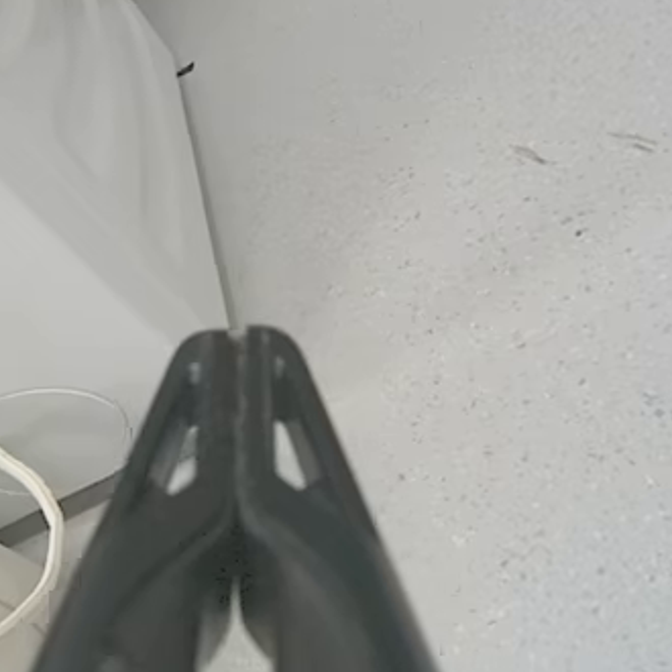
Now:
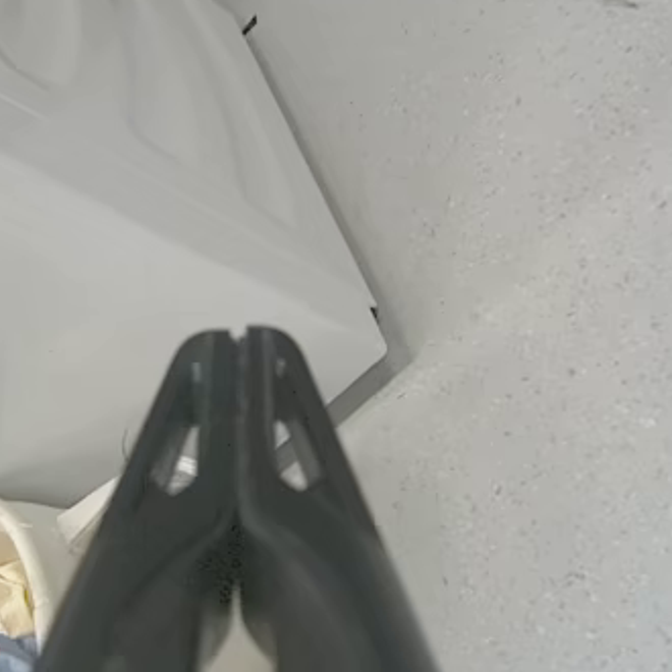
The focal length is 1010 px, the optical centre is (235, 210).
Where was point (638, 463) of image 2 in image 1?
[436, 577]
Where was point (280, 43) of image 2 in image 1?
[208, 95]
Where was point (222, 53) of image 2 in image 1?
[155, 86]
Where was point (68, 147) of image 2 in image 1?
out of view
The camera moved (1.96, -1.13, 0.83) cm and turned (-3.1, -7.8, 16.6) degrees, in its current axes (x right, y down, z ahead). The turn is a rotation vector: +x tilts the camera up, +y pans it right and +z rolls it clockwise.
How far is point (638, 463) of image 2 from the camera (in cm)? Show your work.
Same point in image 1: (436, 577)
Lens distortion: small
With the camera's turn undone = (436, 577) rotated by (3.1, 7.8, -16.6) degrees = (670, 437)
Parallax in x = 670 - 638 = 32 px
Pixels from centre = 670 - 235 = 435 px
Depth = (focal length * move right - pixels from centre * move ahead) / parallax = (1010 * 1.96 - 435 * 0.83) / 32 = (1979.6 - 361.05) / 32 = 1618.55 / 32 = 50.6 cm
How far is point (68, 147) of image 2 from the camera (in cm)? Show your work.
Same point in image 1: out of view, so can't triangulate
Estimated depth ≈ 51.6 cm
